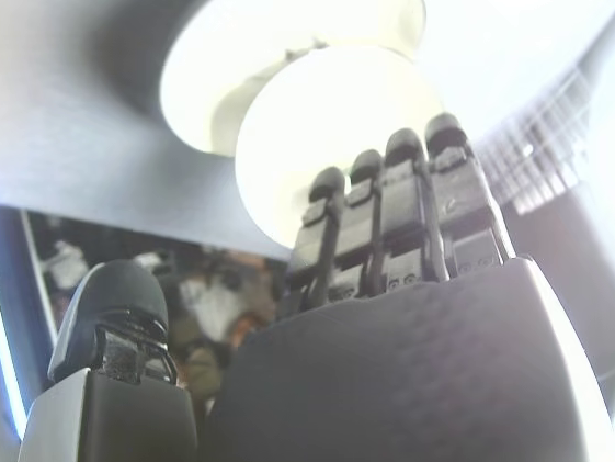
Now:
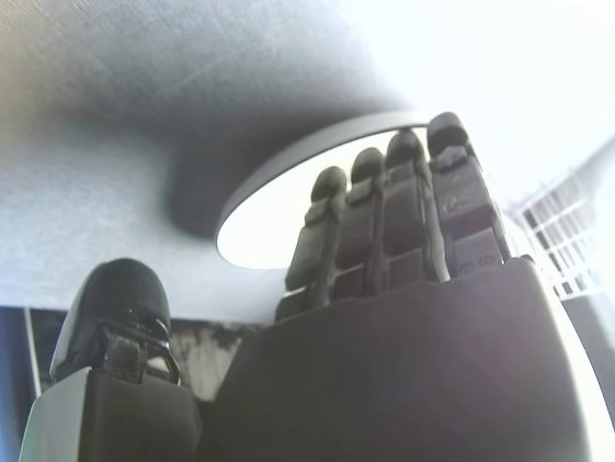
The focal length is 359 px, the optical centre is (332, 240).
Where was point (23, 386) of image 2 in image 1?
[27, 282]
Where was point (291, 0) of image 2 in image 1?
out of view
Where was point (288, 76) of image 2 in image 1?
out of view
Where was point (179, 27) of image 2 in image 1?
out of view
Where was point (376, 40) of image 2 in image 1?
out of view
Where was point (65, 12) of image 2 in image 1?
out of view
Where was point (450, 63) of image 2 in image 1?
out of view
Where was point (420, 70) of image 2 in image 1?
out of view
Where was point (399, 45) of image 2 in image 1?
out of view
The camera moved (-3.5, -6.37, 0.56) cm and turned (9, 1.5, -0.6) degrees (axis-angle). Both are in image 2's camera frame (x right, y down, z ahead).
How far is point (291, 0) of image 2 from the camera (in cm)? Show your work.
In image 1: out of view, so can't triangulate
Depth ~ 12.5 cm
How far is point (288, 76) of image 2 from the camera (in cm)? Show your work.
In image 1: out of view, so can't triangulate
Depth ~ 15.7 cm
